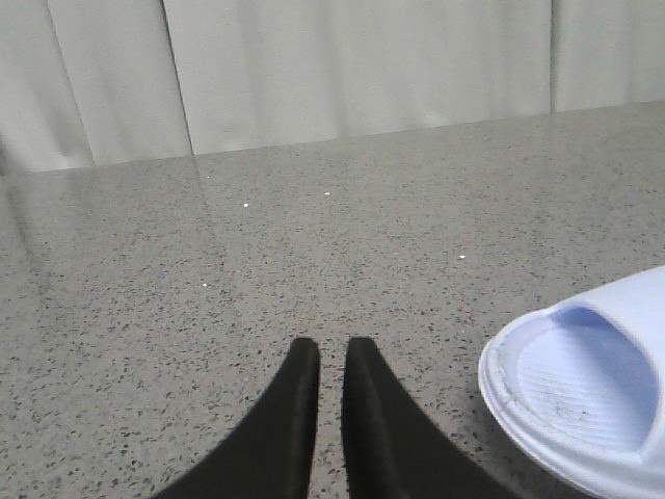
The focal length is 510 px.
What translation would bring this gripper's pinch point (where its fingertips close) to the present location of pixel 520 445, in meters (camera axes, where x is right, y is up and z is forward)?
(0.059, -0.035, 0.046)

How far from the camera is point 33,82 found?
58.4 cm

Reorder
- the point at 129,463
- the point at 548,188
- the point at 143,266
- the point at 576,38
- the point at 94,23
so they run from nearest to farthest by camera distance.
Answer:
1. the point at 129,463
2. the point at 143,266
3. the point at 548,188
4. the point at 94,23
5. the point at 576,38

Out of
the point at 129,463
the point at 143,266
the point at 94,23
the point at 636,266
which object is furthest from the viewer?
the point at 94,23

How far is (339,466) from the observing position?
19.3 cm

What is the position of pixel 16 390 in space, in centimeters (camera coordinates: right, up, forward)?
(-15.6, -7.9, 25.4)

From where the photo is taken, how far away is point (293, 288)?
312 mm

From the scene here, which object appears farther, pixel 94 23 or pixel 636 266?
pixel 94 23

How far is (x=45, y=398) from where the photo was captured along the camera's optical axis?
0.246 metres

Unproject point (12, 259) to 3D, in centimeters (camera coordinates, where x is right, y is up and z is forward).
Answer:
(-24.8, -2.4, 40.0)

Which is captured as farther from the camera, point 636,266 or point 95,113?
point 95,113

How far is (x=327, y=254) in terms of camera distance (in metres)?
0.349

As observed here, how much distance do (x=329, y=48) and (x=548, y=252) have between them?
0.374 meters

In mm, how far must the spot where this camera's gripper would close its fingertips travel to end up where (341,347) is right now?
142

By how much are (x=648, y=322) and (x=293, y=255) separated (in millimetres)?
221

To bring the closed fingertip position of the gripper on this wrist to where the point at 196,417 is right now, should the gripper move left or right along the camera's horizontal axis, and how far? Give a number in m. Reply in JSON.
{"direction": "left", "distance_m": 0.059}

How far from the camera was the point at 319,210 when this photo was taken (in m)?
0.421

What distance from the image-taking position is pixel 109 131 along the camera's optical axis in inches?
23.72

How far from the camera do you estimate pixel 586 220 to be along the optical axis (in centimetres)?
35.2

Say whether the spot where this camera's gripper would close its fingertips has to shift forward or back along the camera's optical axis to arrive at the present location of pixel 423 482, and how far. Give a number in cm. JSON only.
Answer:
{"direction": "back", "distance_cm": 5.2}

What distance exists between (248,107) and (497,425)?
1.577 feet

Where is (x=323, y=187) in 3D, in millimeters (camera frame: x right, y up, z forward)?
(-9, 38, 468)

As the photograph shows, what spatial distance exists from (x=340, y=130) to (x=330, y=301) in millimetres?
367

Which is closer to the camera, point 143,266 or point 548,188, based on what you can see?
point 143,266

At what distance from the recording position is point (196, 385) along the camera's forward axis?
24.3cm

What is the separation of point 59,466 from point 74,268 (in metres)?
0.194

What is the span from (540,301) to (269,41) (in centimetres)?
42.6
